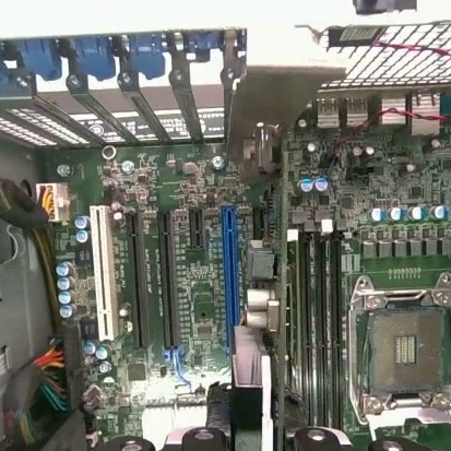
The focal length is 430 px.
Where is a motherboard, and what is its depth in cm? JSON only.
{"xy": [405, 252], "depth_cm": 27.7}
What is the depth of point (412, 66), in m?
0.207
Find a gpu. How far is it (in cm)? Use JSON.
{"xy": [253, 427], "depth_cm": 12.2}
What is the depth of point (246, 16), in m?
0.126
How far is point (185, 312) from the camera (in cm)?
28.5
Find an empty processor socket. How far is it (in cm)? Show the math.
Location: (403, 349)
Opposite edges: (406, 309), (408, 392)
Apparent size = sqrt((408 - 406)**2 + (392 - 309)**2) = 83 px
Real size ~ 5.7 cm
Depth = focal length * real size / apparent size = 430 * 5.7 / 83 = 29.5 cm
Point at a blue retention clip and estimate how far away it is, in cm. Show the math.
Location: (45, 60)
Opposite edges: (23, 60), (60, 58)
Apparent size = sqrt((60 - 23)**2 + (60 - 58)**2) = 37 px
Real size ~ 1.3 cm
Depth = focal length * real size / apparent size = 430 * 1.3 / 37 = 15.1 cm
